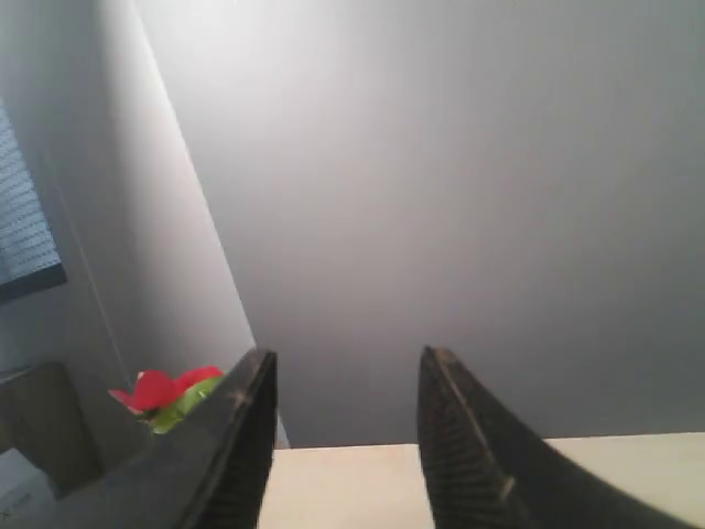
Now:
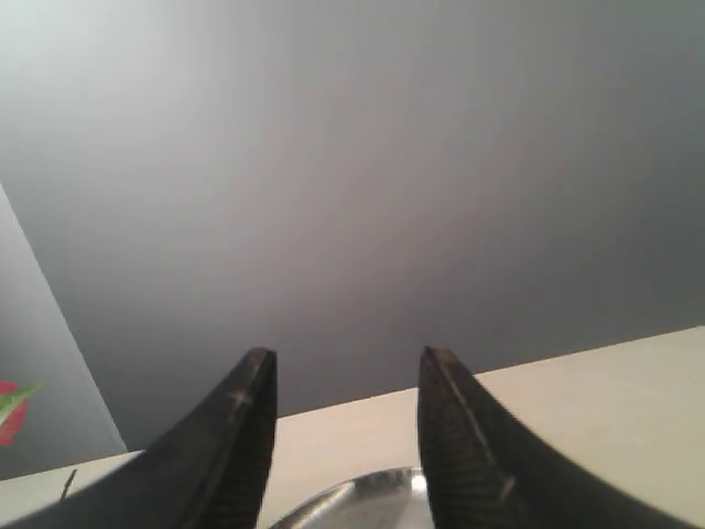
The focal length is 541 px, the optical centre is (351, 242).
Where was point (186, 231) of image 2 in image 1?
[359, 252]
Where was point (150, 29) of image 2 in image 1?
[345, 62]
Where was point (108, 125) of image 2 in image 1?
[300, 149]
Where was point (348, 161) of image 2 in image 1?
[529, 192]
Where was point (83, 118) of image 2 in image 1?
[279, 143]
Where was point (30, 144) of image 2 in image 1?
[234, 165]
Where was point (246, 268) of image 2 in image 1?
[413, 292]
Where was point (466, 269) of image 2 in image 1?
[660, 318]
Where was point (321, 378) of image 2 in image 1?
hidden
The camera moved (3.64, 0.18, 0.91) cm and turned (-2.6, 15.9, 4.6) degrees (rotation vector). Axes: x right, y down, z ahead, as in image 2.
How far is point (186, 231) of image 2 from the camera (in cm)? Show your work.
Same point in image 1: (359, 252)
Lens distortion: small
Without the rotation = (359, 252) rotated by (2.6, -15.9, -4.6) degrees = (205, 233)
Disparity in x = 205 − 186 = 19 px
Pixels from centre = 205 − 351 = -146 px
Depth = (focal length × move right − pixels from centre × move ahead) / disparity = (541 × 3.64 − (-146) × 0.91) / 19 = (1969.24 − (-132.86)) / 19 = 2102.1 / 19 = 110.6 cm
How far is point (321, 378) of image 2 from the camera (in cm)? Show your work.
Same point in image 1: hidden, so can't triangulate
Depth ≈ 113.2 cm
